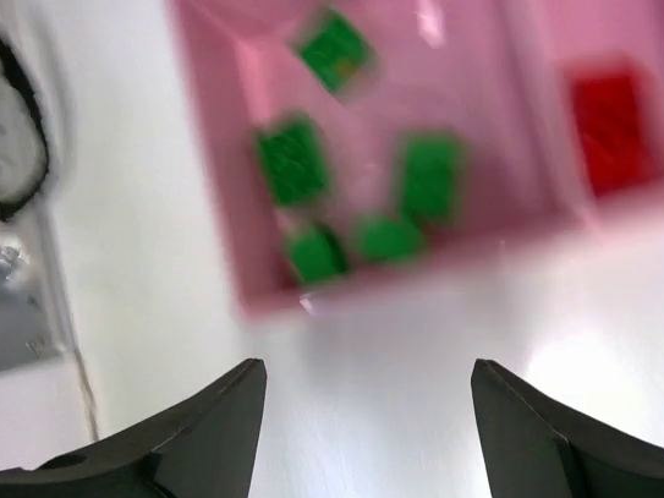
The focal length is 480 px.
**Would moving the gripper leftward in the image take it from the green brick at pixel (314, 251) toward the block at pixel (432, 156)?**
No.

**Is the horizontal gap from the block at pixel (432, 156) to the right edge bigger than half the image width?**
No.

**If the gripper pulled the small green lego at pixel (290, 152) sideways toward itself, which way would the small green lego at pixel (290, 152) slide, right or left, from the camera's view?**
Right.

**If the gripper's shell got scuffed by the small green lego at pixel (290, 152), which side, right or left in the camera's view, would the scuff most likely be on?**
Left.

